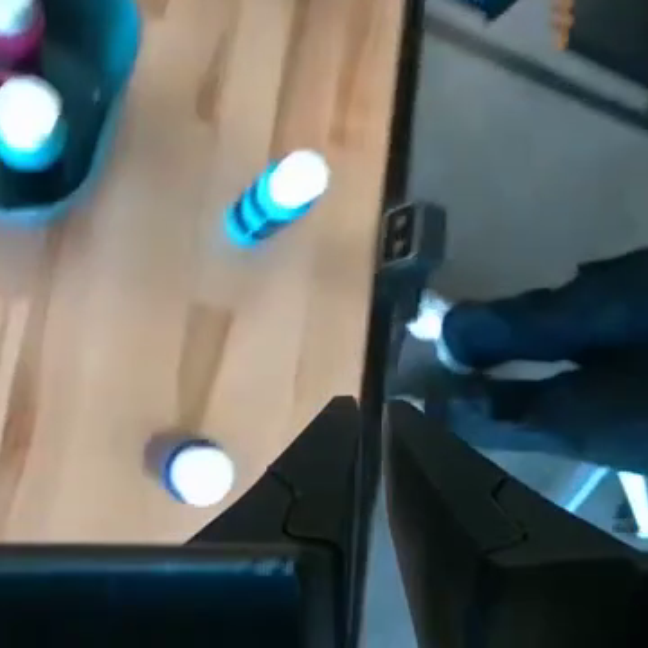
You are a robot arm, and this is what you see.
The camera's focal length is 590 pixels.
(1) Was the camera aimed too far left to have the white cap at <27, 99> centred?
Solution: No.
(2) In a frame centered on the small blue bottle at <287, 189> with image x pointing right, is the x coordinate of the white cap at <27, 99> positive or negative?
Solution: Negative.
